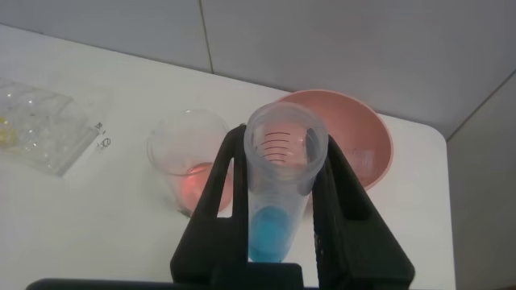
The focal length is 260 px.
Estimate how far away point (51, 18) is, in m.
0.505
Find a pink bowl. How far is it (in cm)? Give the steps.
Location: (357, 129)
Endpoints: (310, 90), (388, 169)
Span in the image = √((388 - 310)² + (169 - 90)²) = 111 px
Physical span ≈ 13.4 cm
Depth = focal length × physical span / span in the image = 260 × 13.4 / 111 = 31.4 cm
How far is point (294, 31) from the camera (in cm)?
35.5
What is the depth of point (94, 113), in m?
0.418
